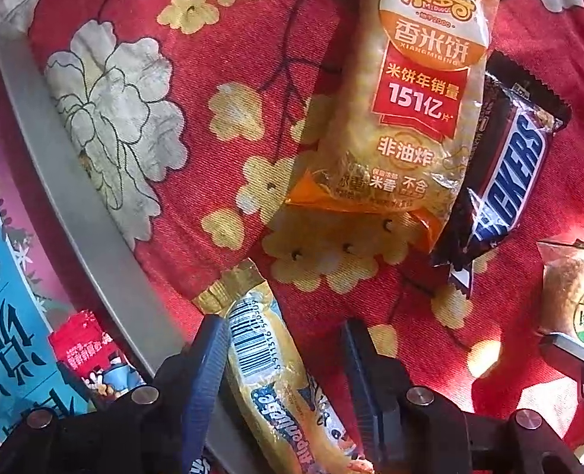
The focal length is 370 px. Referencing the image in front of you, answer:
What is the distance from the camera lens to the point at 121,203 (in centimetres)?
13.4

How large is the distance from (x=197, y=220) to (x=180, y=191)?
0.041 ft

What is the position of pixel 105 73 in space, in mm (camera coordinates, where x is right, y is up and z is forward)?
(-80, 69, 131)

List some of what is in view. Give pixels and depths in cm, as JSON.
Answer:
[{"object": "yellow candy packet", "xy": [278, 394], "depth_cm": 10.9}, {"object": "grey box", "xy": [88, 204], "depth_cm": 12.6}]

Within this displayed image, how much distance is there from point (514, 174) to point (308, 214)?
70mm

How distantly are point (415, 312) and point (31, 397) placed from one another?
18.8cm

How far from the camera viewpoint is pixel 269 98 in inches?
4.66

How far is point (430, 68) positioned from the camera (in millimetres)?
91

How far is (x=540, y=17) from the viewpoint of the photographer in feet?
0.344

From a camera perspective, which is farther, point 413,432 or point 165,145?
point 165,145

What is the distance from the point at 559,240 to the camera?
4.39 inches

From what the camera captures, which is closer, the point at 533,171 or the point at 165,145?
the point at 533,171

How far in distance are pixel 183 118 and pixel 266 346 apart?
84 millimetres

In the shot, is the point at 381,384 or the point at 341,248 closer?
the point at 381,384

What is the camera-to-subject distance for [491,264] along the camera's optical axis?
119 millimetres

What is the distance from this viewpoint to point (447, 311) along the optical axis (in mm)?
120

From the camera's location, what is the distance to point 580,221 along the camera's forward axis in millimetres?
110

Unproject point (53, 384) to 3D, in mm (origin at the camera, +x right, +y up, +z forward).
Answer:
(-114, -71, 139)
